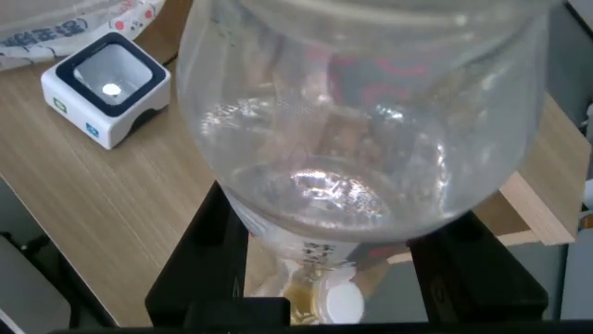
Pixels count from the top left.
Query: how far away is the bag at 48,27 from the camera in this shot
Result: The depth is 39.9 centimetres.
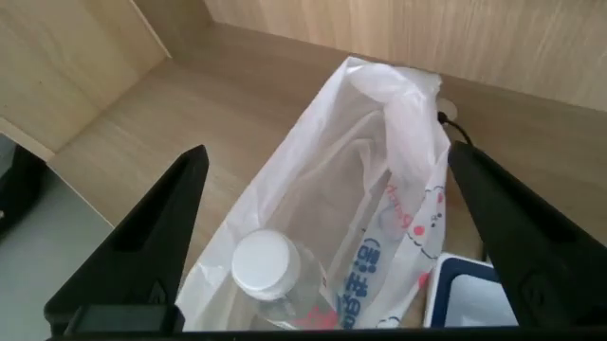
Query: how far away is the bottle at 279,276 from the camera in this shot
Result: The depth is 16.5 centimetres.
